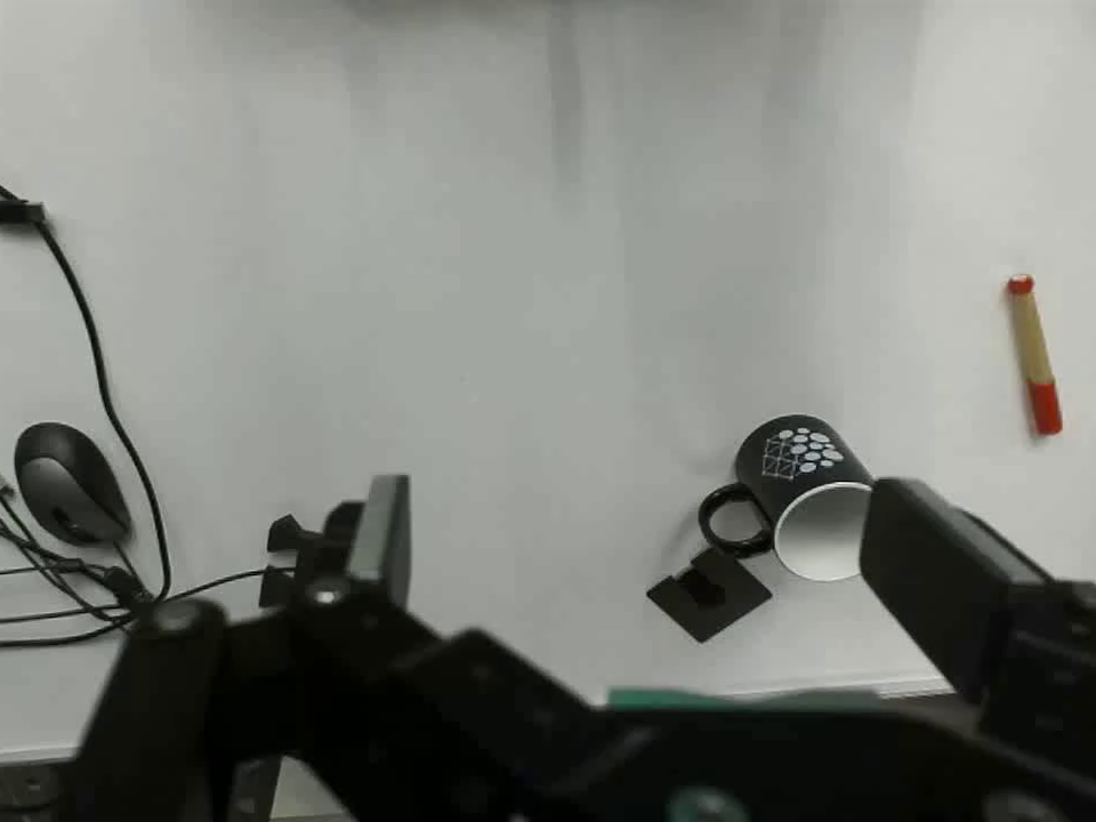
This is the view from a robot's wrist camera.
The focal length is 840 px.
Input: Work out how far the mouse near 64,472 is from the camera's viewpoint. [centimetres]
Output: 66 centimetres
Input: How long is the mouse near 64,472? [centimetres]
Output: 11 centimetres
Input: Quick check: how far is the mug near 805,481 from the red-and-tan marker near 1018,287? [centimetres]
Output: 21 centimetres
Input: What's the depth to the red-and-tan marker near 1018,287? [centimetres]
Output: 59 centimetres
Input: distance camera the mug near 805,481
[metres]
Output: 0.58 metres
